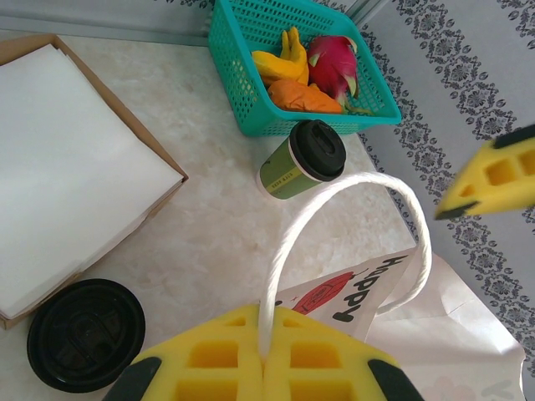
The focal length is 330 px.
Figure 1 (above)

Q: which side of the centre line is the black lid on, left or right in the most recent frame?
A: left
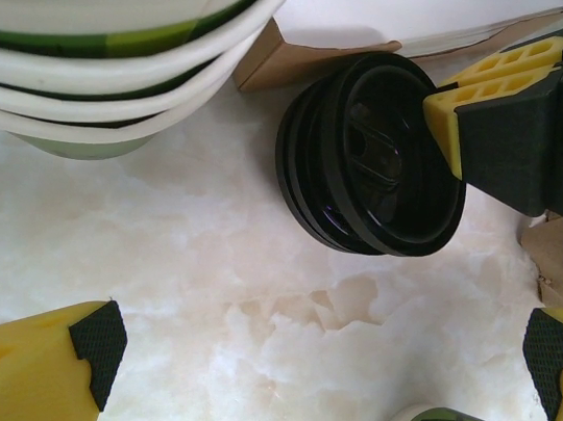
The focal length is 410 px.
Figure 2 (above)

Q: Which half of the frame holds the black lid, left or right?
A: right
